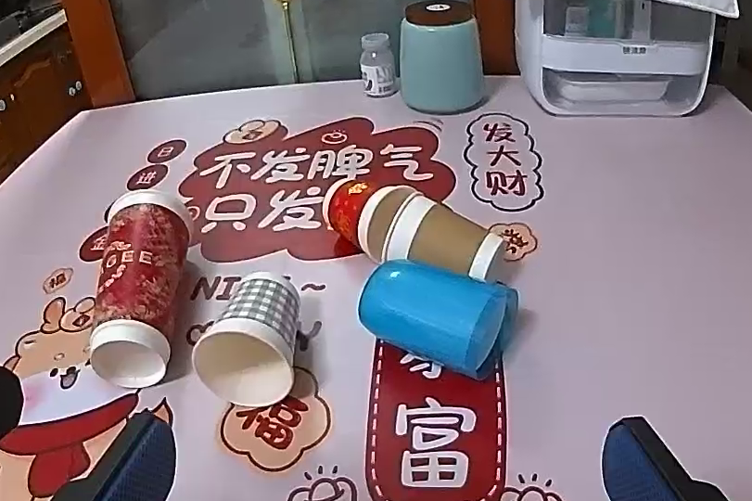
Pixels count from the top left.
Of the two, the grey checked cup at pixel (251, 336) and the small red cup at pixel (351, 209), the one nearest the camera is the grey checked cup.
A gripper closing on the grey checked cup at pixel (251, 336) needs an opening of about 6.7 centimetres.
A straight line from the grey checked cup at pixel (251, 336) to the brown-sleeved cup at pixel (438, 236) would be 16.7 centimetres long.
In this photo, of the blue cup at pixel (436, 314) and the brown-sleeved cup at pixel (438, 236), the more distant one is the brown-sleeved cup.
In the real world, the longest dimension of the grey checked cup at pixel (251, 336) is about 9.9 centimetres.
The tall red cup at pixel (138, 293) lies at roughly 41.0 centimetres from the camera.
